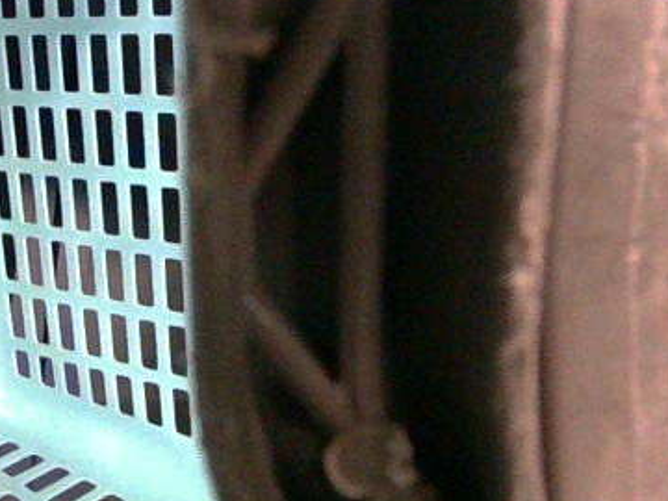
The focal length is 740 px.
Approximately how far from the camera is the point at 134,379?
0.307 meters

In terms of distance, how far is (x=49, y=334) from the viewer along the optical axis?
0.329 metres

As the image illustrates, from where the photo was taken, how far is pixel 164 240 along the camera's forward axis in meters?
0.282

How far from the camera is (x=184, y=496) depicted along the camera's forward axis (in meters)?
0.295

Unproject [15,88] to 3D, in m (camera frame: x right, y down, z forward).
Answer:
(-0.129, -0.066, 0.302)

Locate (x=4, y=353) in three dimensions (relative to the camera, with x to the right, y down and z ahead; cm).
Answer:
(-15.5, 4.9, 34.6)

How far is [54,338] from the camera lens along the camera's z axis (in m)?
0.328

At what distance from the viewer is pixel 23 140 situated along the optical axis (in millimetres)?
311

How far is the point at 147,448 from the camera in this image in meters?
0.310

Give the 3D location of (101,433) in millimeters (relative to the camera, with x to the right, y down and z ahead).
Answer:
(-102, 81, 322)

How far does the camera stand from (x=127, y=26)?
0.875 feet

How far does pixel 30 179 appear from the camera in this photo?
1.025ft
